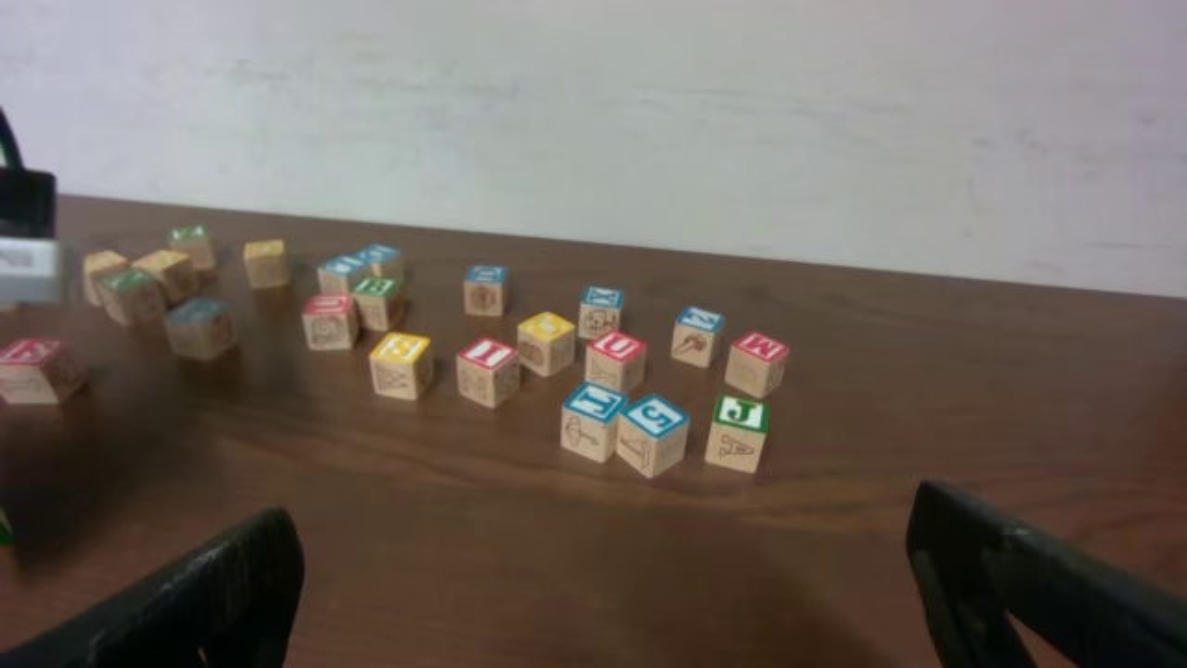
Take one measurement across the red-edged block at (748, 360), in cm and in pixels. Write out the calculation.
Actual size ≈ 3.8 cm
Opposite edges: (730, 353), (782, 374)
Size in the image = sqrt((782 - 730)^2 + (374 - 353)^2) = 56 px
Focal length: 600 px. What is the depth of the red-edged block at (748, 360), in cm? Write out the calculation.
Depth = focal length * actual size / size in the image = 600 * 3.8 / 56 = 40.7 cm
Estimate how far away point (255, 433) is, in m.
0.357
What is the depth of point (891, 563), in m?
0.299
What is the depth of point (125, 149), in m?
0.639
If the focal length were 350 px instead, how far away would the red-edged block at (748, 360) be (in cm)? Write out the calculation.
Depth = focal length * actual size / size in the image = 350 * 3.8 / 56 = 23.8 cm
